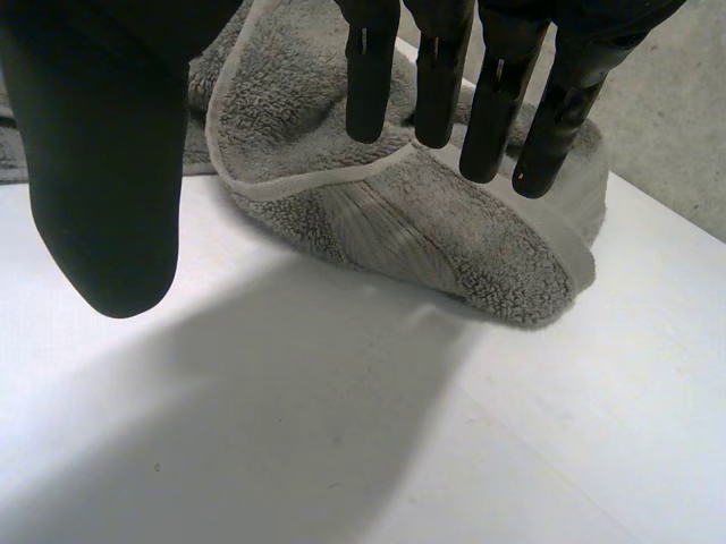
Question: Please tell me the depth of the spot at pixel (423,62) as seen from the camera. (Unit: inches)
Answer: Approximately 5.5 inches

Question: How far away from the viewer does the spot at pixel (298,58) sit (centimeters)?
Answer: Approximately 21.3 centimeters

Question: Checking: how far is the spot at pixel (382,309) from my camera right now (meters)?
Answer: Approximately 0.186 meters

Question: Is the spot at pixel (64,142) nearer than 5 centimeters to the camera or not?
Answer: No

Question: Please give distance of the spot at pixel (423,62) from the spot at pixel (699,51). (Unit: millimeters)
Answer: Approximately 554 millimeters

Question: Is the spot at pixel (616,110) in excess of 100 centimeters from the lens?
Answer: No

